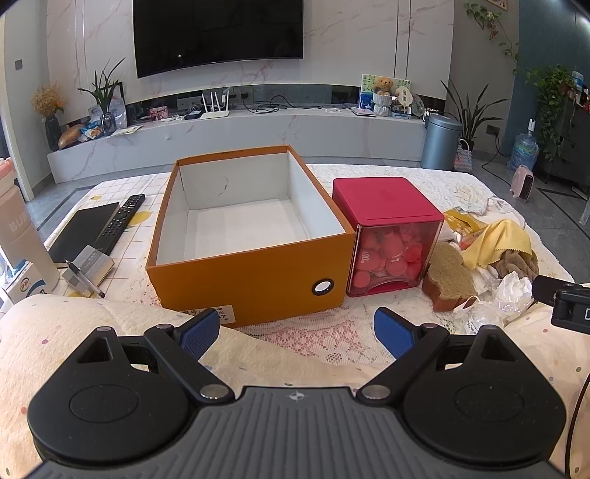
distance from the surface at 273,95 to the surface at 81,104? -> 1.670 meters.
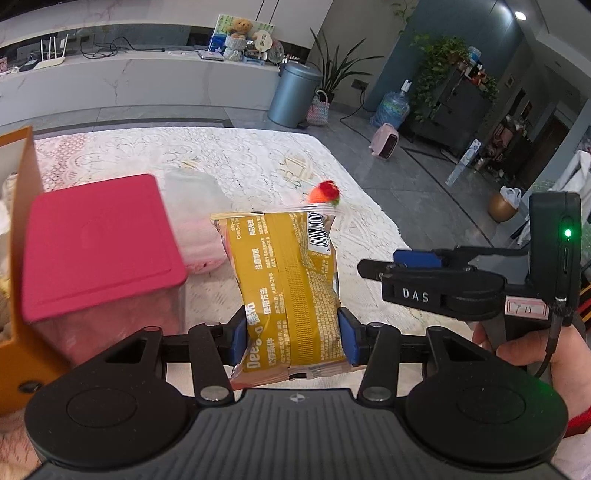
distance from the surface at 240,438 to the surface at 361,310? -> 0.317 meters.
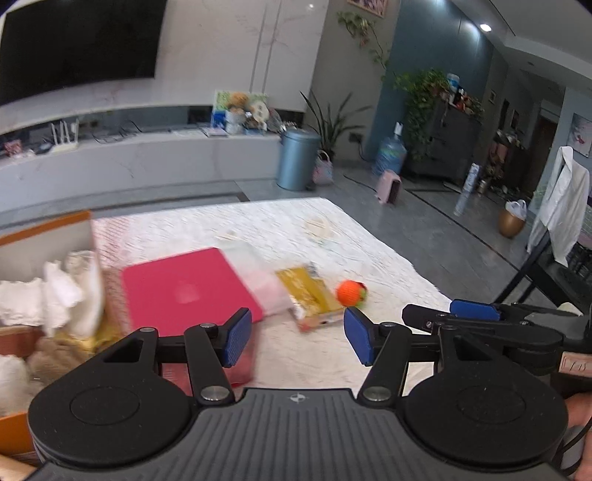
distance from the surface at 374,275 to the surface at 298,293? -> 0.193 meters.
